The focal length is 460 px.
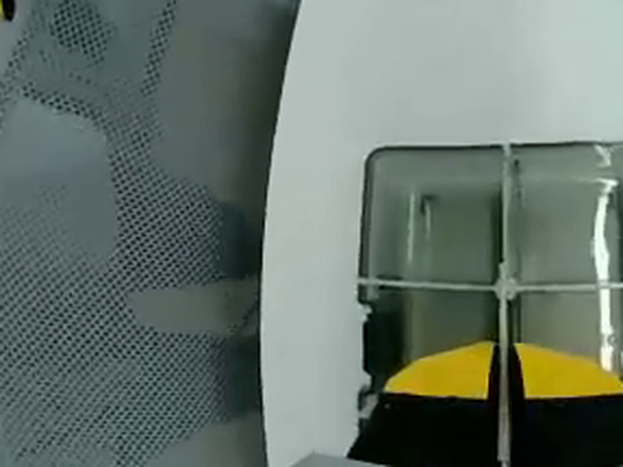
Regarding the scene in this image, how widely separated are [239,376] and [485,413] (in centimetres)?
23.5

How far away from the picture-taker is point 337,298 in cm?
23.5

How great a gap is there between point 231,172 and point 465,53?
0.162 metres

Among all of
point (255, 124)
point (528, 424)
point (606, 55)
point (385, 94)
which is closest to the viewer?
point (528, 424)

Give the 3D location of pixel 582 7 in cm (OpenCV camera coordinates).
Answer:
(13.9, -12.0, 18.9)

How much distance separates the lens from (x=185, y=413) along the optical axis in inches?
10.49

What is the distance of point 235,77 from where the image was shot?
284 mm

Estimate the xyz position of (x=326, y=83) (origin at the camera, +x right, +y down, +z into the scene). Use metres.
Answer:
(0.007, -0.085, 0.255)

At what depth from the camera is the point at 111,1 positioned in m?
0.229

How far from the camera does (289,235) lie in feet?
0.828

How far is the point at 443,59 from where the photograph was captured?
0.732ft

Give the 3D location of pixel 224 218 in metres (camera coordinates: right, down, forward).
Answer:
(-0.056, -0.008, 0.292)

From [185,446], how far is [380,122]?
0.754ft

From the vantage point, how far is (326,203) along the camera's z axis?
0.244 meters

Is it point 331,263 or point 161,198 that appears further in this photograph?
point 161,198

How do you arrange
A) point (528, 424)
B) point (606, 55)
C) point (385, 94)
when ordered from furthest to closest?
1. point (385, 94)
2. point (606, 55)
3. point (528, 424)

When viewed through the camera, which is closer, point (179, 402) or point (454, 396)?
point (454, 396)

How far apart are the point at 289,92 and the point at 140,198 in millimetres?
112

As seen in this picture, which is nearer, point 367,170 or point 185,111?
point 367,170

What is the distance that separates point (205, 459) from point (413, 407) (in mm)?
231

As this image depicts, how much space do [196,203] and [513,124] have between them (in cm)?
19.2

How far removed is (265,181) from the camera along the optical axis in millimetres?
304

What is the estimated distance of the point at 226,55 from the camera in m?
0.278
